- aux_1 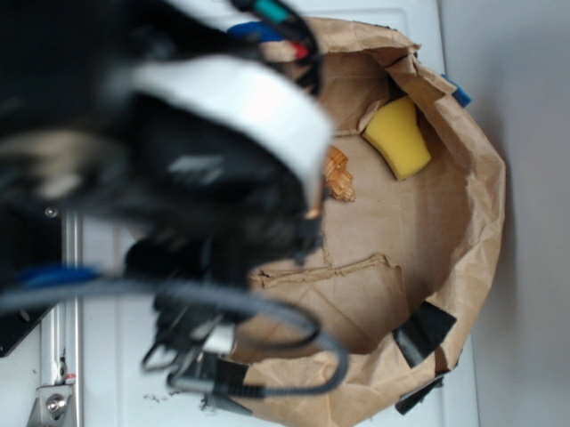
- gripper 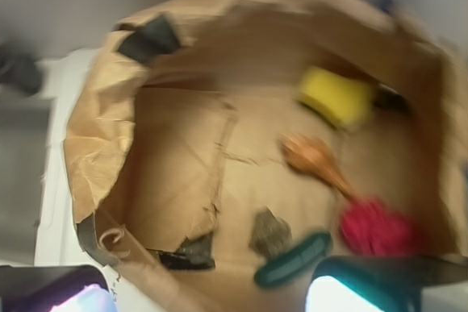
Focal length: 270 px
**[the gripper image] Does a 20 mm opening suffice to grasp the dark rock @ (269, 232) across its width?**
no

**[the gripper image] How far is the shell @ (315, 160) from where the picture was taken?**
219 mm

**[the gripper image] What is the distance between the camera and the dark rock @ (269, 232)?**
213 mm

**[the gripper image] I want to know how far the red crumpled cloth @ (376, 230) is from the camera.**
195 mm

